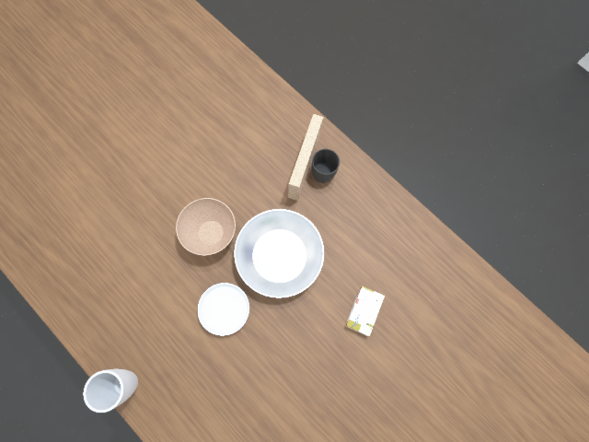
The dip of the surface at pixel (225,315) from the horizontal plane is 0 degrees.
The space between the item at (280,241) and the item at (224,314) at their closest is 2 cm.
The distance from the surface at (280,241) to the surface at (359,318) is 21 cm.
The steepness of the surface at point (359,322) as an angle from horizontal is 0 degrees.
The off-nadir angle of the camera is 15 degrees.
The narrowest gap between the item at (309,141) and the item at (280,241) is 4 cm.
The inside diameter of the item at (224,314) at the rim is 9 cm.
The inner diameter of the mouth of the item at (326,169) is 5 cm.
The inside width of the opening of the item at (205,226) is 10 cm.
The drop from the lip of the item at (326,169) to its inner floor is 6 cm.
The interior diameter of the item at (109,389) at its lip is 5 cm.
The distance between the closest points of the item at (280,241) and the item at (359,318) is 9 cm.
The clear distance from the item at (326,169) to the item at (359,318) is 22 cm.
